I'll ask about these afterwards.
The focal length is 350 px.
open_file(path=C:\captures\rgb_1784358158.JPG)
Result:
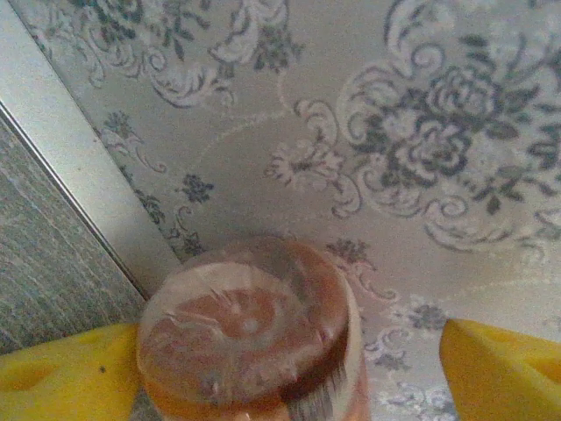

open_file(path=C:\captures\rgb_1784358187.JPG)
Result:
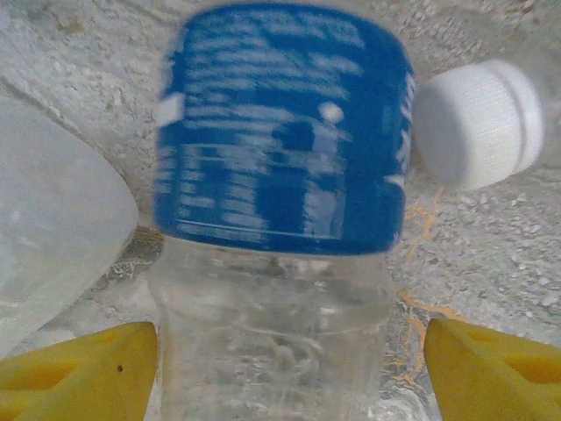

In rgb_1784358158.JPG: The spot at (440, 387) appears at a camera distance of twelve centimetres.
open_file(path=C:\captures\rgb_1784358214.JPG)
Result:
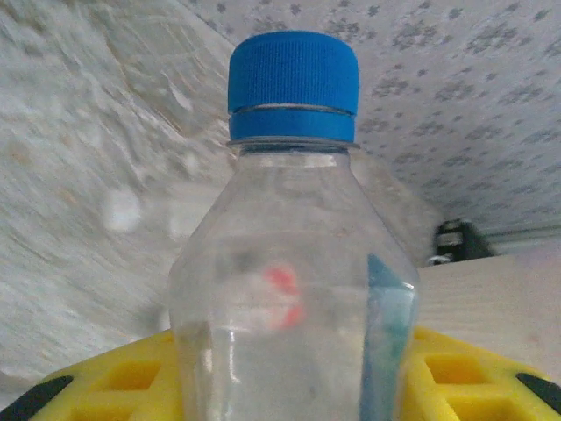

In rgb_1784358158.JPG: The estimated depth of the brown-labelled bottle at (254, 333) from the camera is eight centimetres.
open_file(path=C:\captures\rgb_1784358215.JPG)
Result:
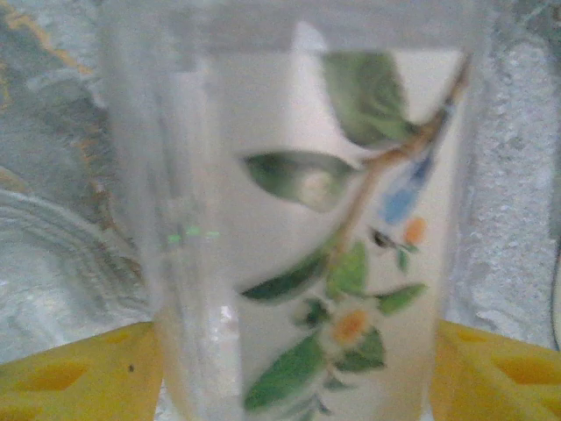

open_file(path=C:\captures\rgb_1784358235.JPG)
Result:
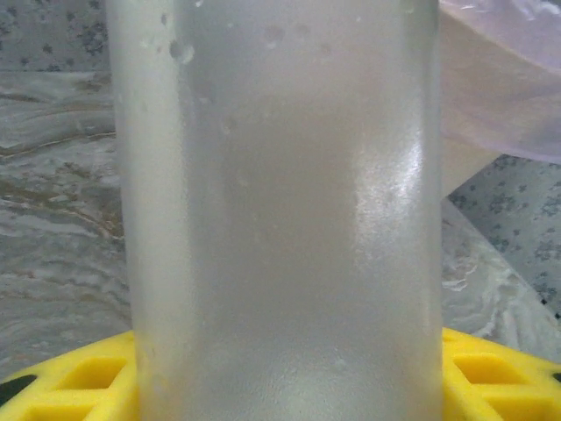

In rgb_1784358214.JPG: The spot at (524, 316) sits thirty-two centimetres from the camera.
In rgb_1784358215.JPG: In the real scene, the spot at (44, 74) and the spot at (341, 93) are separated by eight centimetres, point to point.
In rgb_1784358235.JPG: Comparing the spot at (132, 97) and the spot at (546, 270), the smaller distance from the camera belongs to the spot at (132, 97).
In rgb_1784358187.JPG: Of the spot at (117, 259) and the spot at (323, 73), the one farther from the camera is the spot at (117, 259).
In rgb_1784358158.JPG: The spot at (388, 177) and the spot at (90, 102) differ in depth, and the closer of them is the spot at (388, 177).
